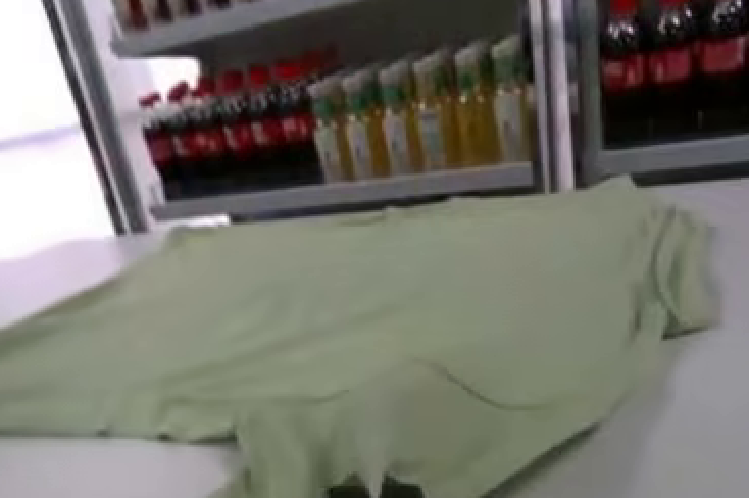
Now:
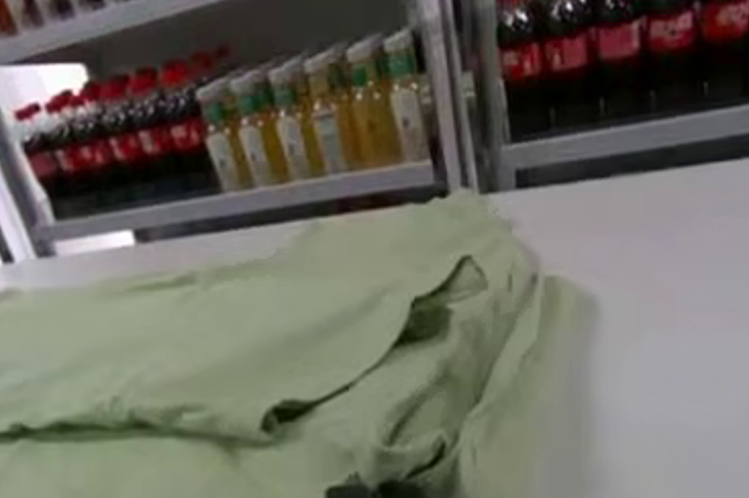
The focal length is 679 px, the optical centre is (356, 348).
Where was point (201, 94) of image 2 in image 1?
[313, 90]
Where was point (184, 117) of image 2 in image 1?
[295, 111]
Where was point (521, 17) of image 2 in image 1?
[627, 29]
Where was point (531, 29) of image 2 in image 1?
[637, 41]
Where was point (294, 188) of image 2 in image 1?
[394, 183]
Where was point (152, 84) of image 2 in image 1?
[265, 79]
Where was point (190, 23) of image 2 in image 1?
[302, 24]
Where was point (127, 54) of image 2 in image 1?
[240, 50]
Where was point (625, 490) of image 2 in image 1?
[739, 415]
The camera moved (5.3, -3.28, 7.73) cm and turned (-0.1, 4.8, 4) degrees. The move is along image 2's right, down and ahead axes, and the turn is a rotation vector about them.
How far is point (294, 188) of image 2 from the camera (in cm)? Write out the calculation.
Same point in image 1: (394, 183)
Lens distortion: small
Corrected for the turn = (394, 183) rotated by (0.1, -4.8, -4) degrees = (325, 182)
Disparity in x = 325 - 294 = 31 px
Pixels from centre = 325 - 356 = -31 px
Depth = (focal length × move right - pixels from centre × move ahead) / disparity = (679 × 5.3 - (-31) × 7.73) / 31 = (3598.7 - (-239.63)) / 31 = 3838.33 / 31 = 123.8 cm
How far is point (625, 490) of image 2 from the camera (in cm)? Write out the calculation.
Same point in image 1: (739, 415)
Lens distortion: small
Corrected for the turn = (739, 415) rotated by (0.1, -4.8, -4) degrees = (671, 387)
Disparity in y = 387 - 490 = -103 px
Pixels from centre = 387 - 348 = 39 px
Depth = (focal length × move down - pixels from centre × move ahead) / disparity = (679 × (-3.28) - 39 × 7.73) / (-103) = (-2227.12 - 301.47) / (-103) = -2528.59 / (-103) = 24.5 cm
